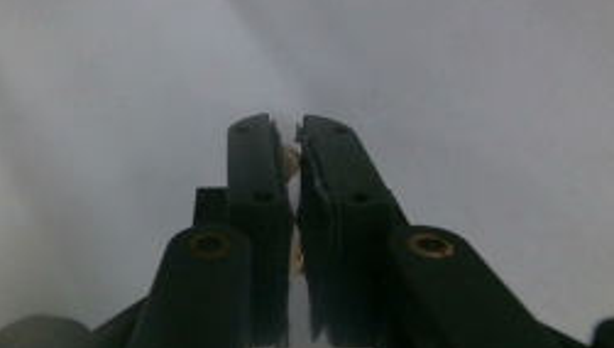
How far away from the viewer does pixel (443,221) sit? Use metres. Roughly is fine.
Answer:
0.13
Is pixel (490,317) nearer to the camera than pixel (561,106), or the other way round?
Answer:
pixel (490,317)
Work out how far pixel (125,251) is from the camera's viewpoint. Use metres. Roughly is fine.
Answer:
0.13
I want to know how far pixel (551,15) is from the camera. Use metres. Roughly is fine.
Answer:
0.13
I'd like the distance from the camera to pixel (69,275). Use metres. Roughly is fine.
Answer:
0.13
what is distance of pixel (128,241) to the camera
Use metres. Roughly is fine.
Answer:
0.13
